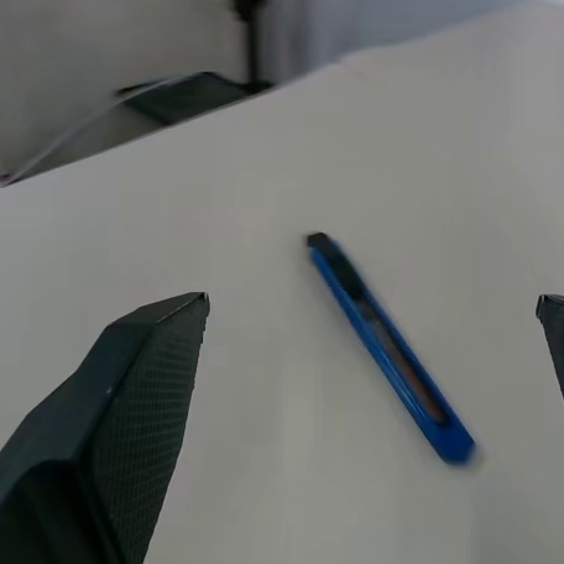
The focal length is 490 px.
What is the depth value of the blue cutter? Roughly is fine. -> 0.20 m
